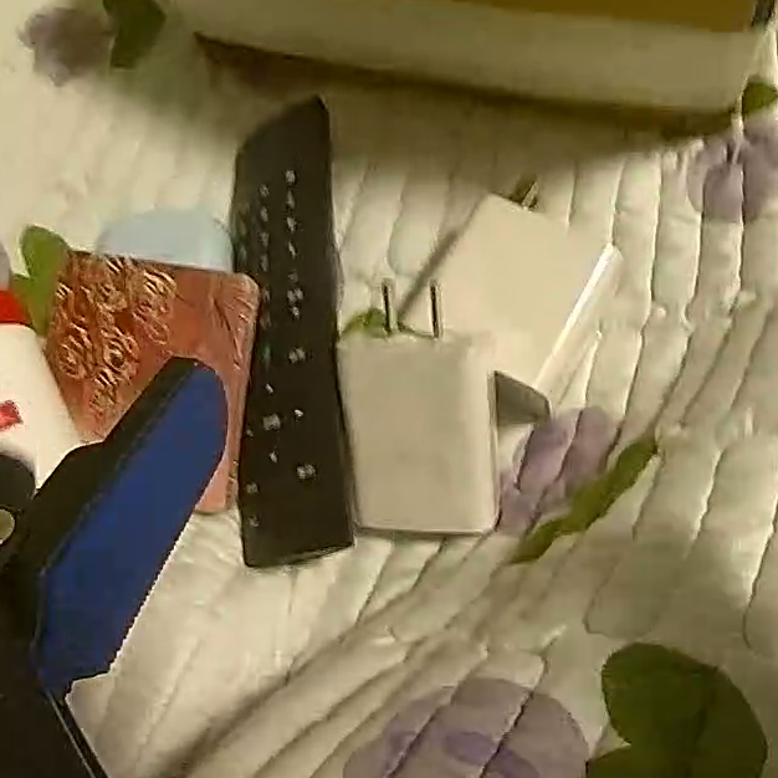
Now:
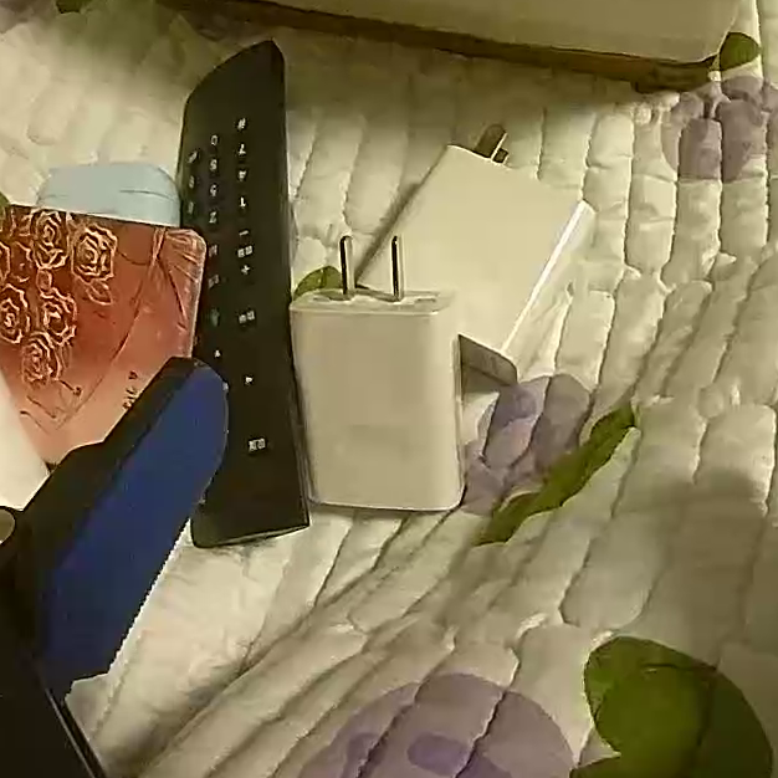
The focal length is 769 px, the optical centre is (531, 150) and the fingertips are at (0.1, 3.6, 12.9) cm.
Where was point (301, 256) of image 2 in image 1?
[348, 299]
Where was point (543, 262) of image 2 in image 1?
[573, 303]
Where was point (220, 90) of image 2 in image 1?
[269, 142]
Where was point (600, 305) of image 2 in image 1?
[629, 341]
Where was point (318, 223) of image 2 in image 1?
[363, 267]
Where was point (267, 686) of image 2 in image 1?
[315, 691]
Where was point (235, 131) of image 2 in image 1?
[284, 181]
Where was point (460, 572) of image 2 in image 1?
[494, 588]
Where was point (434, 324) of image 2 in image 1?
[470, 359]
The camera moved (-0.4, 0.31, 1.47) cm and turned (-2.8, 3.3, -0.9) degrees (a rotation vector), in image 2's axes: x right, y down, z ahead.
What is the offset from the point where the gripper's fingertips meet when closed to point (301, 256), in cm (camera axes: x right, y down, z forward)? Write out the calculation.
Match in image 1: (348, 299)
Lens distortion: small
Without the rotation = (348, 299) rotated by (2.8, -3.3, 0.9) degrees = (300, 259)
Disparity in y = 259 - 256 = 3 px, too small to triangulate
Depth by eye ≈ 21.8 cm
Right of the camera ≈ -6.8 cm
Down from the camera ≈ 3.1 cm
From the fingertips = (right, down, depth) - fingertips = (-6.8, 3.1, 21.8) - (0.1, 3.6, 12.9) = (-6.9, -0.5, 8.9) cm
Is that point where the fingertips would close? no
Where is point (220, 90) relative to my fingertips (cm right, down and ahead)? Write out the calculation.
Match in image 1: (269, 142)
Lens distortion: too large to triangulate
Depth by eye ≈ 23.1 cm
Right of the camera ≈ -10.0 cm
Down from the camera ≈ -1.9 cm
From the fingertips = (right, down, depth) - fingertips = (-10.0, -1.9, 23.1) - (0.1, 3.6, 12.9) = (-10.1, -5.5, 10.2) cm
Is that point where the fingertips would close? no
